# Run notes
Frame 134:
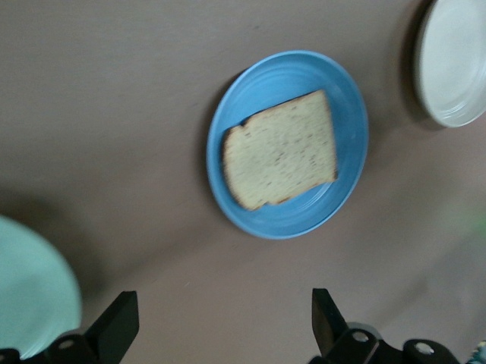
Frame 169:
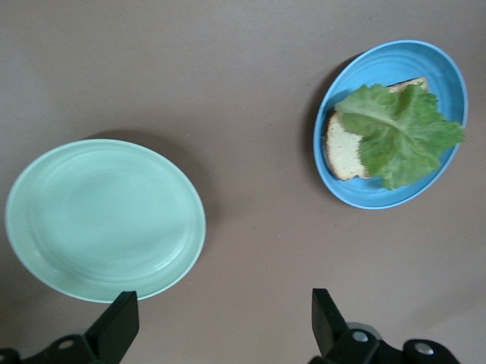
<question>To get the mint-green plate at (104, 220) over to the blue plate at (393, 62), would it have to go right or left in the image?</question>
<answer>Right</answer>
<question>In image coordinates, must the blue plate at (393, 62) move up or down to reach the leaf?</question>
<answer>Down</answer>
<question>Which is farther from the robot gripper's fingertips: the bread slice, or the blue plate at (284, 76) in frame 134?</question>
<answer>The blue plate</answer>
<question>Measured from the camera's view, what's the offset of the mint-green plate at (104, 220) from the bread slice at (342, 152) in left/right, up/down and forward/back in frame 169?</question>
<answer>274 mm left; 79 mm down; 14 mm back</answer>
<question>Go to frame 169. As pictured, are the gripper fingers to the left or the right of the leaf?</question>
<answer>Left</answer>
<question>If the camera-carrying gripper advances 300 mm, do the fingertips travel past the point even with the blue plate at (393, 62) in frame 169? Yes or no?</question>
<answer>Yes</answer>
